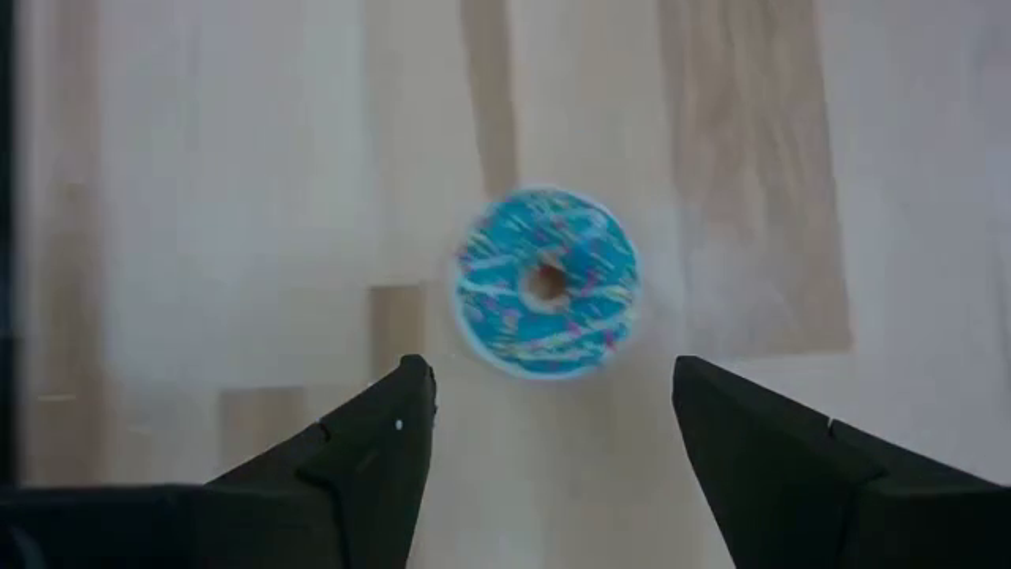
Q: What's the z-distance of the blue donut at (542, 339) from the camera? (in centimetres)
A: About 12 centimetres
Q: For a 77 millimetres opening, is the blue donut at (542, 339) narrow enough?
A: Yes
